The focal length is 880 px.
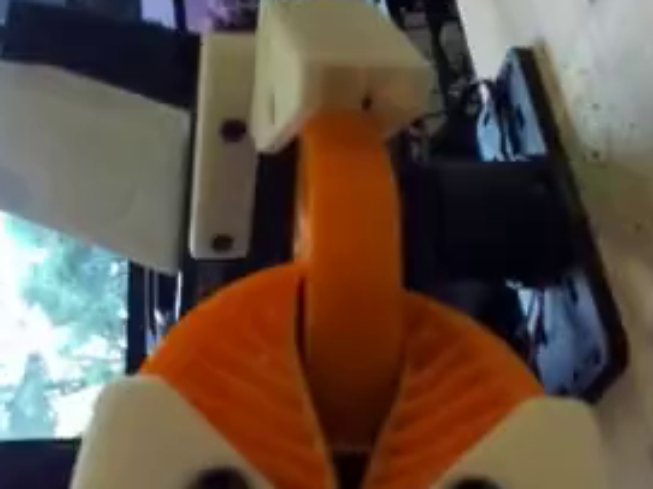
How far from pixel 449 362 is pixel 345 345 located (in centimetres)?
2.0

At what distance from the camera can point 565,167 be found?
44.1cm

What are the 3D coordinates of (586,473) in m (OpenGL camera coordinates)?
(0.042, -0.037, -0.141)

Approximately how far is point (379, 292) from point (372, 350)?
0.036 ft

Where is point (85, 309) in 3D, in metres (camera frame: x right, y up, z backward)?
(-0.815, -0.221, -2.977)

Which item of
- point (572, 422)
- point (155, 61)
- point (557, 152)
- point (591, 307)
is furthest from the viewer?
point (557, 152)

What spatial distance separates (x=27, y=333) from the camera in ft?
9.445

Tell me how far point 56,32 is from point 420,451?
0.239 meters

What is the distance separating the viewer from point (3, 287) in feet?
9.684

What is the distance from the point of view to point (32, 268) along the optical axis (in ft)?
9.901

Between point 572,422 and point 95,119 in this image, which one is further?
point 95,119

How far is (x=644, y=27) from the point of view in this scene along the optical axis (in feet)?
1.235

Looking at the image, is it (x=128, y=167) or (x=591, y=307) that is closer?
(x=128, y=167)

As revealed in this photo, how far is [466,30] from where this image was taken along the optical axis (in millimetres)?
597

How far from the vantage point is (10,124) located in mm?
309

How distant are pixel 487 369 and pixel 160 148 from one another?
163 mm

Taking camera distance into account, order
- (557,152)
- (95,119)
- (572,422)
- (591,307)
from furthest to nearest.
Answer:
(557,152), (591,307), (95,119), (572,422)

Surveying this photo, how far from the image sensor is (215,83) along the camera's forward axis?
253 millimetres

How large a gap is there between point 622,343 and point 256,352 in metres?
0.264

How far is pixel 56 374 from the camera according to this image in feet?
9.264

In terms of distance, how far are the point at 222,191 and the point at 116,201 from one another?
0.056m

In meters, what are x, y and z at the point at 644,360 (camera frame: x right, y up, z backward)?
(0.134, -0.049, -0.371)
